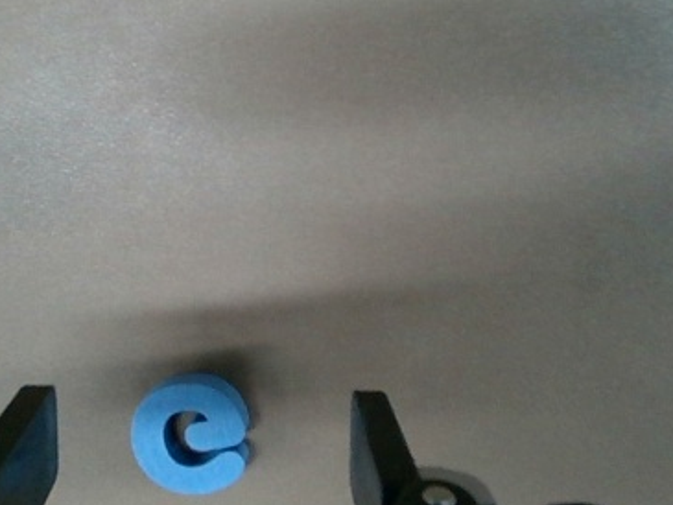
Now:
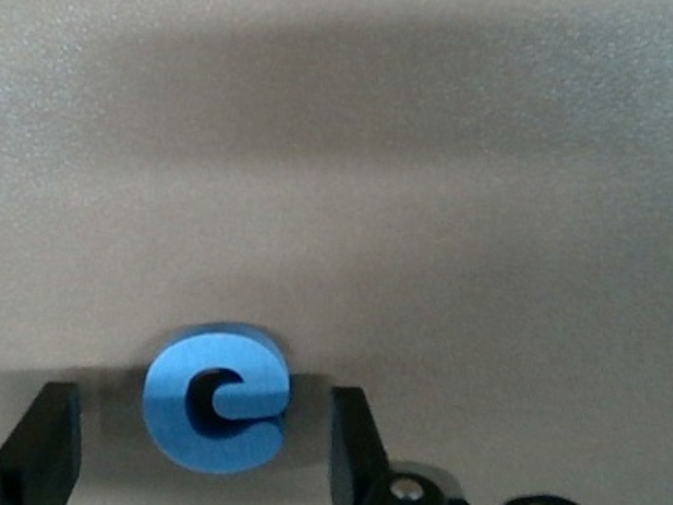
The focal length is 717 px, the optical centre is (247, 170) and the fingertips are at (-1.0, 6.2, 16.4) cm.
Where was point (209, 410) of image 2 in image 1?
[183, 443]
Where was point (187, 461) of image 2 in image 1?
[170, 484]
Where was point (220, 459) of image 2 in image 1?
[196, 482]
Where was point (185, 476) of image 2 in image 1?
[174, 496]
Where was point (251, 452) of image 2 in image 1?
[220, 475]
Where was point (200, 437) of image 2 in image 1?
[177, 465]
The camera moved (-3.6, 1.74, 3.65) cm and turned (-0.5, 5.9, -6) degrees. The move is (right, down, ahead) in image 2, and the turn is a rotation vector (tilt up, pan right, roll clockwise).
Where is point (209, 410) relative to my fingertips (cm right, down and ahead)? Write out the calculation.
Match in image 1: (183, 443)
Lens distortion: small
Corrected for the turn = (183, 443) rotated by (0.5, -5.9, 6) degrees = (80, 428)
Disparity in x = 80 - 209 = -129 px
Pixels from centre = 80 - 247 = -167 px
Depth = (focal length * move right - pixels from centre * move ahead) / disparity = (717 * (-3.6) - (-167) * 3.65) / (-129) = (-2581.2 - (-609.55)) / (-129) = -1971.65 / (-129) = 15.3 cm
Right of the camera = (x - centre x) * depth / focal length = (209 - 247) * 15.3 / 717 = -0.8 cm
Down from the camera = (y - centre y) * depth / focal length = (410 - 170) * 15.3 / 717 = 5.1 cm
From the fingertips = (right, down, depth) - fingertips = (-0.8, 5.1, 15.3) - (-1.0, 6.2, 16.4) = (0.2, -1.1, -1.1) cm
Would closing now pinch that exact spot? maybe
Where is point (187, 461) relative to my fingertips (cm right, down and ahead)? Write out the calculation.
Match in image 1: (170, 484)
Lens distortion: small
Corrected for the turn = (170, 484) rotated by (0.5, -5.9, 6) degrees = (62, 469)
Disparity in x = 62 - 187 = -125 px
Pixels from centre = 62 - 247 = -185 px
Depth = (focal length * move right - pixels from centre * move ahead) / disparity = (717 * (-3.6) - (-185) * 3.65) / (-125) = (-2581.2 - (-675.25)) / (-125) = -1905.95 / (-125) = 15.2 cm
Right of the camera = (x - centre x) * depth / focal length = (187 - 247) * 15.2 / 717 = -1.3 cm
Down from the camera = (y - centre y) * depth / focal length = (461 - 170) * 15.2 / 717 = 6.2 cm
From the fingertips = (right, down, depth) - fingertips = (-1.3, 6.2, 15.2) - (-1.0, 6.2, 16.4) = (-0.3, 0.0, -1.2) cm
Would closing now pinch that exact spot? yes
